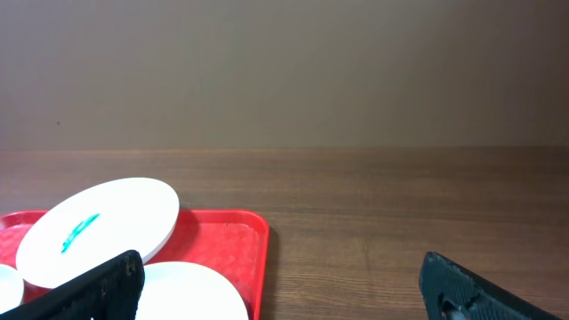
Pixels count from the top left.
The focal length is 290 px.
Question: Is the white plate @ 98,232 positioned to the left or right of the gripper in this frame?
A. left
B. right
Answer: A. left

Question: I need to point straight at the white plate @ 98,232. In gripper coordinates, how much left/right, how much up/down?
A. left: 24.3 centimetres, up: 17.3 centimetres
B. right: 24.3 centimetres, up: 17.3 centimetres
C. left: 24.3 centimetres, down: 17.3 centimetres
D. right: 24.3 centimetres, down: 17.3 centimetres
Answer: C. left: 24.3 centimetres, down: 17.3 centimetres

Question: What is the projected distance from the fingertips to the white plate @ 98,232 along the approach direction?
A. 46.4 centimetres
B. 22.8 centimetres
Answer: B. 22.8 centimetres

